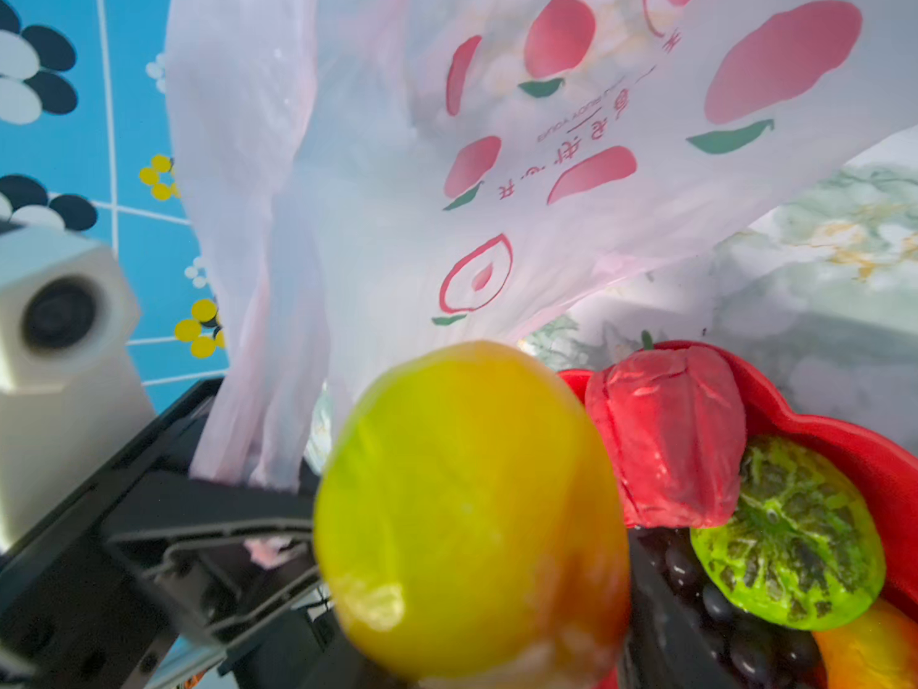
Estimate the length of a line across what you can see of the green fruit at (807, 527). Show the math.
Physical size ≈ 6.8 cm
Edge pixels: (752, 613), (842, 474)
Size in pixels = sqrt((842 - 752)^2 + (613 - 474)^2) = 166 px
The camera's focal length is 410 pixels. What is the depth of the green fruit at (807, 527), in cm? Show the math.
Depth = focal length * physical size / size in pixels = 410 * 6.8 / 166 = 16.8 cm
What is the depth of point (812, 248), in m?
0.215
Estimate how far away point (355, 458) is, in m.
0.067
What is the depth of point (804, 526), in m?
0.169
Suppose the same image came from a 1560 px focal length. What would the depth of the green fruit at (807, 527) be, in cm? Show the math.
Depth = focal length * physical size / size in pixels = 1560 * 6.8 / 166 = 63.9 cm
